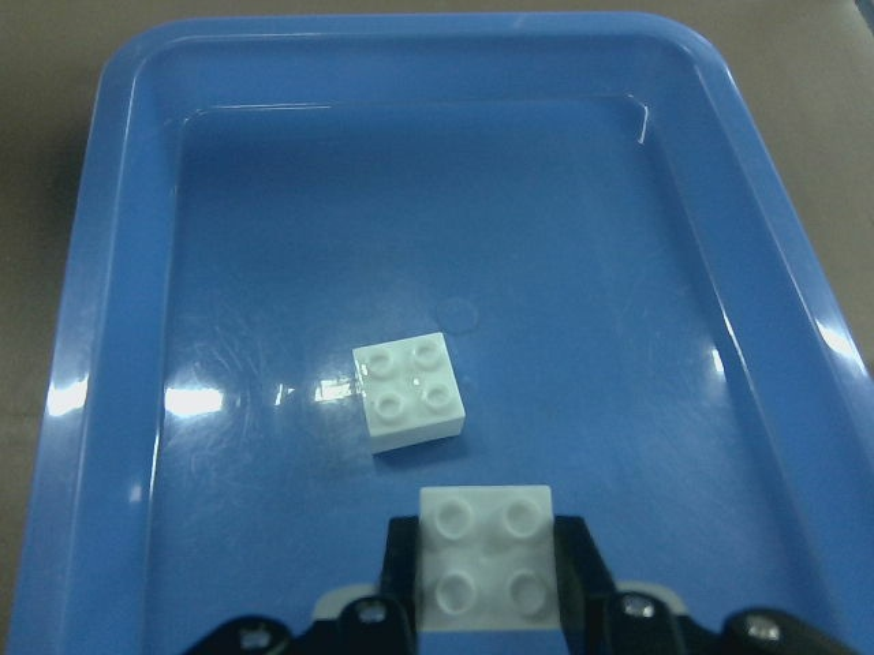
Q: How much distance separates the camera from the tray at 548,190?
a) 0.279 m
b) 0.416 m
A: a
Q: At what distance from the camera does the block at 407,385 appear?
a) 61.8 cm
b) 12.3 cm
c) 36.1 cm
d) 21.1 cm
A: d
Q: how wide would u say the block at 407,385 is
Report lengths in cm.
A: 3.1 cm
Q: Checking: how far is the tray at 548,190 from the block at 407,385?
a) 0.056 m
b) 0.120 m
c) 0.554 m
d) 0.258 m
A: b
